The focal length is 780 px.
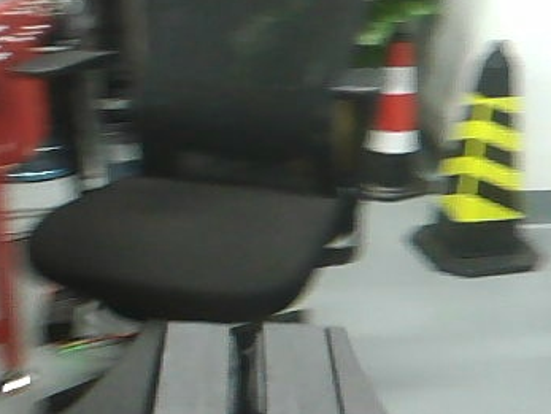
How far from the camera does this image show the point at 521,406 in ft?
5.196

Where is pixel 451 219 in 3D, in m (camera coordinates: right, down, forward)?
(0.486, 0.035, 2.196)

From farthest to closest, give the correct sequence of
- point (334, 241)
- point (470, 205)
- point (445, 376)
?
point (470, 205), point (445, 376), point (334, 241)

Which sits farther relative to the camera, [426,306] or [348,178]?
[426,306]

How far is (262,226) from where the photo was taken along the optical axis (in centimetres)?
125.6

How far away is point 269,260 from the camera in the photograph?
1.144 meters

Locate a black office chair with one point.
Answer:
[213,211]

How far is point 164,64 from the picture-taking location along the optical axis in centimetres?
152.8

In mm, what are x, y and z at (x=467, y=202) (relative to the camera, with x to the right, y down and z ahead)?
(516, -13, 2143)

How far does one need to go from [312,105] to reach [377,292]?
702 mm

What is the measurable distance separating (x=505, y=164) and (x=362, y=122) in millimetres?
889

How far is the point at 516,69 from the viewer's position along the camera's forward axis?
2286 millimetres

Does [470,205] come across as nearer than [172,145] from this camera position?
No

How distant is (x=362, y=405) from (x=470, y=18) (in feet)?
8.232

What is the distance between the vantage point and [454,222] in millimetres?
2172

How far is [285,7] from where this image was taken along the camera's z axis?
1503 millimetres

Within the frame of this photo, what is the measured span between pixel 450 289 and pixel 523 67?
0.700 meters

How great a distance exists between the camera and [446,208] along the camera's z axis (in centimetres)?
222.4
